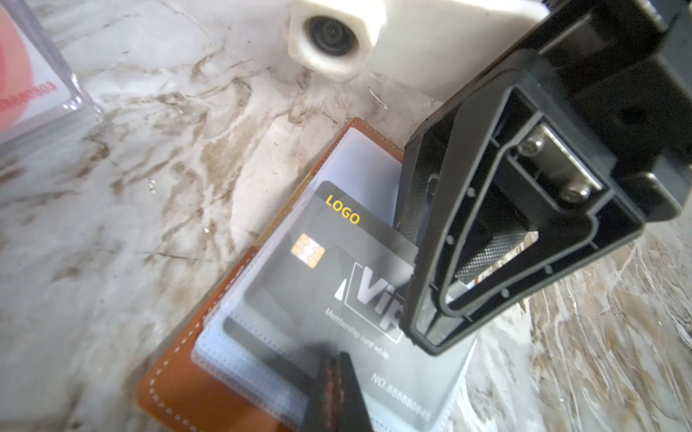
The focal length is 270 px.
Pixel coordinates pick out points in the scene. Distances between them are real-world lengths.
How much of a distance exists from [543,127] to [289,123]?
0.114 m

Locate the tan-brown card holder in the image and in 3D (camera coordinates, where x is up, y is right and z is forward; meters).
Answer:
(190, 389), at (-0.051, -0.050, 0.082)

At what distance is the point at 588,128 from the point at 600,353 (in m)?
0.155

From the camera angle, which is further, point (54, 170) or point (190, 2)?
point (190, 2)

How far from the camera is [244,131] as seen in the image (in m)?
0.134

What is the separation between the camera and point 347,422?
0.065 metres

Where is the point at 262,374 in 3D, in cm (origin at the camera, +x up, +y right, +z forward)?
(-5.0, -2.9, 9.0)

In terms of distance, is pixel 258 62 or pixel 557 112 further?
pixel 258 62

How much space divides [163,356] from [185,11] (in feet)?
0.558

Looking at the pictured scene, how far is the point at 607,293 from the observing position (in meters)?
0.197

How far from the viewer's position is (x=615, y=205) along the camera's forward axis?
8.7 cm

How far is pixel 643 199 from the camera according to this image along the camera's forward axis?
86 mm

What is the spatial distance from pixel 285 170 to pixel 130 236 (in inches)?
2.70

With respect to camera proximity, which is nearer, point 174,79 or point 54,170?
point 54,170

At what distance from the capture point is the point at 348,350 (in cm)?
9.8

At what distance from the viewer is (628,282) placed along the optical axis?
0.700ft

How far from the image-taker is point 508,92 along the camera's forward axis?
8.1 cm

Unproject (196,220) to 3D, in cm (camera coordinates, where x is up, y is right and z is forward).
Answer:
(-0.2, -6.2, 10.8)
